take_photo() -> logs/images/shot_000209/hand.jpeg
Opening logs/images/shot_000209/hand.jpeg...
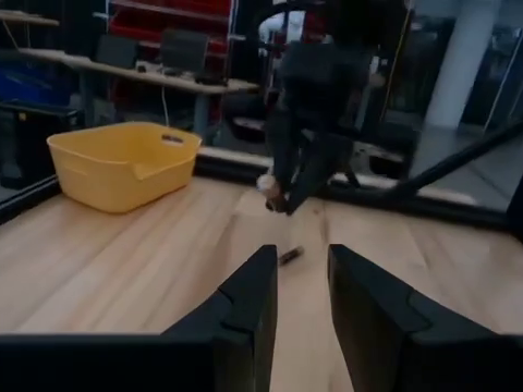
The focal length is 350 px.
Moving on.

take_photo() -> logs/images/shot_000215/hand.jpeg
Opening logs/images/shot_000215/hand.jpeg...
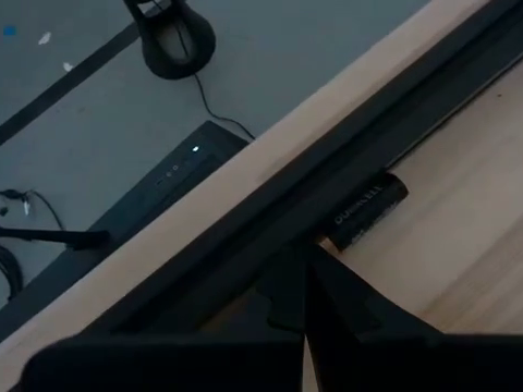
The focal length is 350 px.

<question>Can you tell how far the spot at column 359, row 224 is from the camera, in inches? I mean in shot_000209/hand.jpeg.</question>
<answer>It's roughly 22 in from the lens.</answer>
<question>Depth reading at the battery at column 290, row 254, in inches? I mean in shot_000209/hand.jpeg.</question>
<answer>Roughly 17 in from the viewpoint.</answer>
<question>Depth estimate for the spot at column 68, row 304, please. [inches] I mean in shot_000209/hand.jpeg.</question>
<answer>12 in.</answer>
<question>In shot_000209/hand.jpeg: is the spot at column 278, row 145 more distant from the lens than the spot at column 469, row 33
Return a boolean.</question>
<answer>false</answer>
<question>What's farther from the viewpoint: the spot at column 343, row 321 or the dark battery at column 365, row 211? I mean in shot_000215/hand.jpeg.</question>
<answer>The dark battery at column 365, row 211 is farther.</answer>
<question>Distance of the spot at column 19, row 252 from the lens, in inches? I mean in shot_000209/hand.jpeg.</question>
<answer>Maybe 15 in.</answer>
